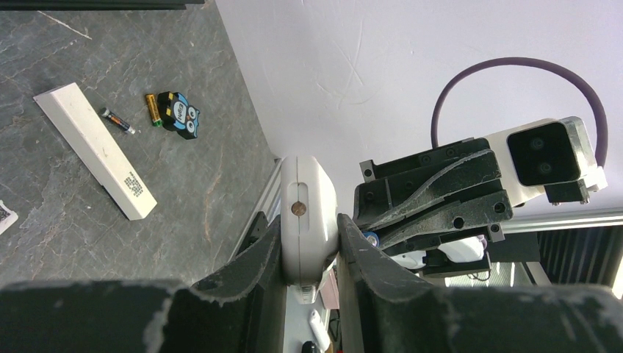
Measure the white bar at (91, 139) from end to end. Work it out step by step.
Real span ≈ 14.8 cm
Endpoints: (54, 90), (148, 212)
Span in the image = √((148 - 54)² + (212 - 90)²) = 154 px
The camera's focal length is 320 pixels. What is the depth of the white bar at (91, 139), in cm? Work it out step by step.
Distance = focal length · real span / span in the image = 320 · 14.8 / 154 = 30.8 cm
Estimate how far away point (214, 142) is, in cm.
56.1
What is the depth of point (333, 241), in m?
0.111
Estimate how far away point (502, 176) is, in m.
0.220
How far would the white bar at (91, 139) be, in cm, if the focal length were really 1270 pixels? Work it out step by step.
Distance = focal length · real span / span in the image = 1270 · 14.8 / 154 = 122.1 cm
